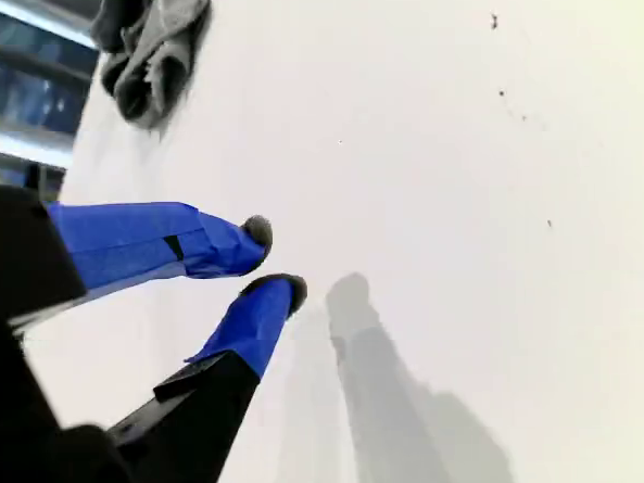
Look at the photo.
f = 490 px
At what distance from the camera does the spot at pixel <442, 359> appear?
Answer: 134mm
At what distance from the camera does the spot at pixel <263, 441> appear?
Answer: 195mm
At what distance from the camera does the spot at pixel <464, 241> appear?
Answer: 134mm
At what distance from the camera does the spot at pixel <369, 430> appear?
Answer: 151mm
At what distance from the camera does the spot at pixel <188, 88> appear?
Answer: 335mm
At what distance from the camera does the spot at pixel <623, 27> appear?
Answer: 110mm
